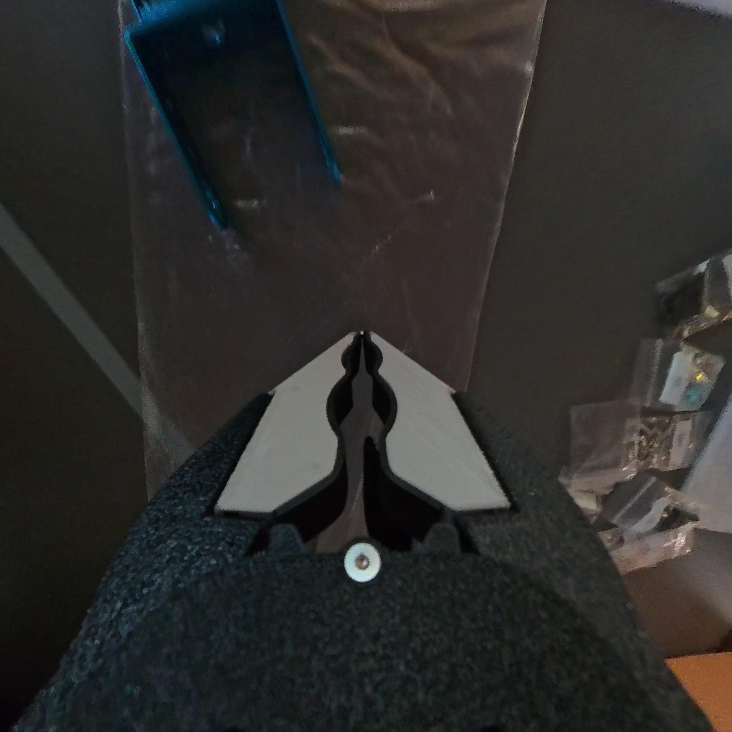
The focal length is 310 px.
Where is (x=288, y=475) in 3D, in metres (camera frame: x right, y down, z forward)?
(-0.018, 0.025, 0.071)

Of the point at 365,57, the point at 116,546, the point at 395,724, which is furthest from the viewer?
the point at 116,546

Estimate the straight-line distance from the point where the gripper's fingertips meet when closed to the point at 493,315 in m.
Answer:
0.07

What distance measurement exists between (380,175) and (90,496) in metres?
0.23

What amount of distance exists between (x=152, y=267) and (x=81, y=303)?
39mm

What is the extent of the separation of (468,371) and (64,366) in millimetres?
213

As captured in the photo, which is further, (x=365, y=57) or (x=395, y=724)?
(x=365, y=57)

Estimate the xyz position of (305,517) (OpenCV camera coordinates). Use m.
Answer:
(-0.013, 0.034, 0.068)

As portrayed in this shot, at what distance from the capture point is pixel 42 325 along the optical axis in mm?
150

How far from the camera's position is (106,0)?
12.2cm

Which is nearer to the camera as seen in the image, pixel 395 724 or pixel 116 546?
pixel 395 724

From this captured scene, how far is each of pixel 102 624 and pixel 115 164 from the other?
17.2 cm

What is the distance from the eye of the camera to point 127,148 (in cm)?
13.5

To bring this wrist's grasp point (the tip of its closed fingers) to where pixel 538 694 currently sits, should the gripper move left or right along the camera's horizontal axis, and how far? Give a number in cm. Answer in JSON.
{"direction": "right", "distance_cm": 2.3}

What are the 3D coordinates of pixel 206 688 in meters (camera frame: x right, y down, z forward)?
(-0.020, 0.041, 0.039)

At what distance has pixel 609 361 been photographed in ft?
0.60

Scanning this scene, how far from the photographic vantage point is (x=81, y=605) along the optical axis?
192mm

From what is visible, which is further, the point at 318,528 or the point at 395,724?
the point at 318,528

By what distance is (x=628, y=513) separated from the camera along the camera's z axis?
0.683 ft

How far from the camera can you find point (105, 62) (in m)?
0.13

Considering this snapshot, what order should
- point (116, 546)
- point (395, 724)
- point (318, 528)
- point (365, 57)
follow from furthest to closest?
point (116, 546), point (365, 57), point (318, 528), point (395, 724)

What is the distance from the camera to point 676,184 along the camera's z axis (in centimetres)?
16.1

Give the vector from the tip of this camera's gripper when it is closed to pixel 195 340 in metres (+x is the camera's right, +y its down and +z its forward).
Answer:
(-0.087, 0.002, 0.006)

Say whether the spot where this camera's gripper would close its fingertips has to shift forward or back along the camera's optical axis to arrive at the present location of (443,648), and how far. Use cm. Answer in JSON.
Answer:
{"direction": "back", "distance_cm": 11.0}

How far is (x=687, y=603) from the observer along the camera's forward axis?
0.800 feet

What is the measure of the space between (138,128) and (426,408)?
170 mm

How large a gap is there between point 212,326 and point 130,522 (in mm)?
130
